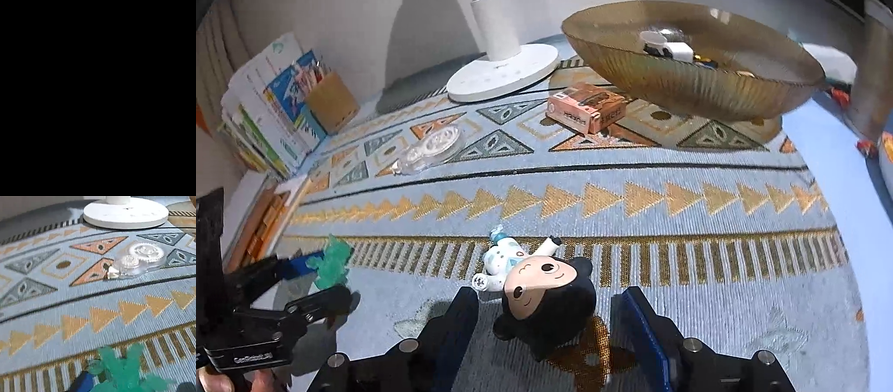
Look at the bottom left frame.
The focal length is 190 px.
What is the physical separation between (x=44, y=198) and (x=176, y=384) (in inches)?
16.69

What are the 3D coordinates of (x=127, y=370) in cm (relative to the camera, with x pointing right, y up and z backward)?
(1.9, -5.3, -12.0)

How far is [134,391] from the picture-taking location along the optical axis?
0.109 meters

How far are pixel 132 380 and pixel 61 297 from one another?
0.107 m

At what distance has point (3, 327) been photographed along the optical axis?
166 mm

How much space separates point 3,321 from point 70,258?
111mm

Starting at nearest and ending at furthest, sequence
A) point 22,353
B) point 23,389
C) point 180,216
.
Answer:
1. point 23,389
2. point 22,353
3. point 180,216

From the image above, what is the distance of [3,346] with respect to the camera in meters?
0.149

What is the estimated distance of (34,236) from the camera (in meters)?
0.301

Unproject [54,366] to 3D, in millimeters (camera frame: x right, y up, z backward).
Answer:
(-35, -53, -131)

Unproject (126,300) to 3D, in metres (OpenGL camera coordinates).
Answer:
(0.027, -0.006, -0.171)

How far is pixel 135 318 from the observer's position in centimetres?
15.4

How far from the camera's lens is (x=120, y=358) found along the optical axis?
129mm

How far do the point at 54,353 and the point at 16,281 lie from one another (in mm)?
119

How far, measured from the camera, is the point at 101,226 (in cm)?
29.5

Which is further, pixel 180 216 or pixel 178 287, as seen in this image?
pixel 180 216

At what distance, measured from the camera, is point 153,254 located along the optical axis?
202mm

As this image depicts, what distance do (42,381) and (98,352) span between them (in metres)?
0.050

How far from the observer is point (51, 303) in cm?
17.9

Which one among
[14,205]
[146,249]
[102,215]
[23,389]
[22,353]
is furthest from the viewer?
[14,205]

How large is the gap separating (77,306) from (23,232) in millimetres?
244

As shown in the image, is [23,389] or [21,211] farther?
[21,211]

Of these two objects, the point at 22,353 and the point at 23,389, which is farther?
the point at 22,353
